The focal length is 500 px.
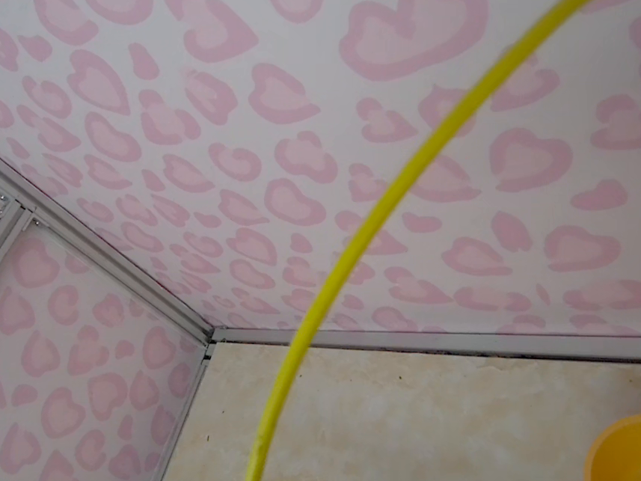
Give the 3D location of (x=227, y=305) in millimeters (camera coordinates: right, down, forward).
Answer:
(-161, 103, 828)

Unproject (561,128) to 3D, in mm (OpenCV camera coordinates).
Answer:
(165, -73, 389)

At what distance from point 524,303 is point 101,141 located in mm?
499

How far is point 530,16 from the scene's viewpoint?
0.333 meters

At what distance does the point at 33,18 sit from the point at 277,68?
0.801 feet

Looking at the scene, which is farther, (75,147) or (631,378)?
(75,147)

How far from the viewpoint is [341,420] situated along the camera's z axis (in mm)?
655

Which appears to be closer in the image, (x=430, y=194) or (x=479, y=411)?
(x=430, y=194)

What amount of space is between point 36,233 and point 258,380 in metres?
0.405

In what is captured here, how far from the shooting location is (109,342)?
800 millimetres

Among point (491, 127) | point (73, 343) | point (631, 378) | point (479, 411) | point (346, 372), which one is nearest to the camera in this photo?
point (491, 127)

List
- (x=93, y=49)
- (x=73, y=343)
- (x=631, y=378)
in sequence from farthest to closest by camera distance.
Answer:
(x=73, y=343)
(x=631, y=378)
(x=93, y=49)

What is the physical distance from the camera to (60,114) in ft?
1.782

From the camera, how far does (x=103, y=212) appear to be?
70.2cm

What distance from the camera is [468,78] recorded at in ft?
1.237

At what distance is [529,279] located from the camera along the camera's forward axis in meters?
0.536

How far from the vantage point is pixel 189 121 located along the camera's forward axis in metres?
0.496

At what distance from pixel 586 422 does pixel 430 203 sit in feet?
0.797

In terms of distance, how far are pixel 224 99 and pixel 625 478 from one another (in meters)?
0.459

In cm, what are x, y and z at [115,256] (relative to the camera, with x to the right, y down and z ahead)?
(-34.3, 2.6, 79.0)

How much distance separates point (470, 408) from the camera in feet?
1.901

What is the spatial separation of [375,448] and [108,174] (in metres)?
0.458

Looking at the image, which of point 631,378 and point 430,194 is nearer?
point 430,194
